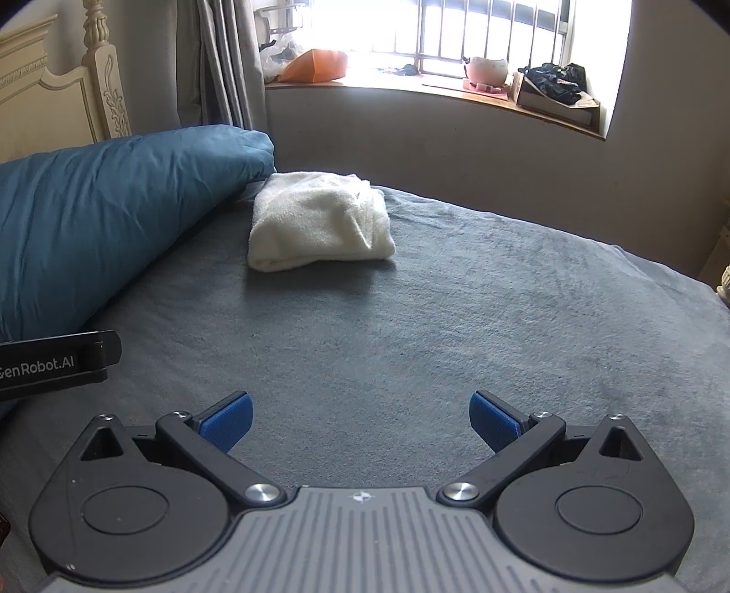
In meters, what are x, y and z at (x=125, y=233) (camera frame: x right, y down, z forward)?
(-0.396, -0.134, 0.442)

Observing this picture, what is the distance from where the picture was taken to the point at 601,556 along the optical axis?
0.111 ft

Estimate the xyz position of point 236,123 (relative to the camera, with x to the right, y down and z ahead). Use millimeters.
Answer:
(-499, -737, 1083)

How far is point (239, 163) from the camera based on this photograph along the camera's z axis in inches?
23.72

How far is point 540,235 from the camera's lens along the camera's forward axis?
648 millimetres

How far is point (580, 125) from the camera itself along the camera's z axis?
101.6 centimetres

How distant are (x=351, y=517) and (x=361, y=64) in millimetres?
2044

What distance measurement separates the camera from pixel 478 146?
45.10 inches

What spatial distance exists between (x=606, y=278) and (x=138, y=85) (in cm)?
156.3

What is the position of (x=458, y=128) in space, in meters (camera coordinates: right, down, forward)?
(0.352, -0.714, 1.124)

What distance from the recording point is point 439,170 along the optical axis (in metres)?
1.26

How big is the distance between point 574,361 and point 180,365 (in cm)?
56.4

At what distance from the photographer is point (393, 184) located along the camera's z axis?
1354 mm

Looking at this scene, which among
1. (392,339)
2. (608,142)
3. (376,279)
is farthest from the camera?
(608,142)

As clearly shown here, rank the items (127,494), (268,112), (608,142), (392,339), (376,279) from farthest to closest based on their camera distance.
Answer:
(268,112)
(608,142)
(376,279)
(392,339)
(127,494)

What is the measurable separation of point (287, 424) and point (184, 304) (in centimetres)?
28.0

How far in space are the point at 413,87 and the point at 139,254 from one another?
1189mm

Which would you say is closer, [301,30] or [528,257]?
[528,257]

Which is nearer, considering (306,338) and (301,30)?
(306,338)

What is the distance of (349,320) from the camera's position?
0.48 m

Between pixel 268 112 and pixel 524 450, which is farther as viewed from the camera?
pixel 268 112

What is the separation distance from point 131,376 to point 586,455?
513 millimetres

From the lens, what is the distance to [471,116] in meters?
1.08
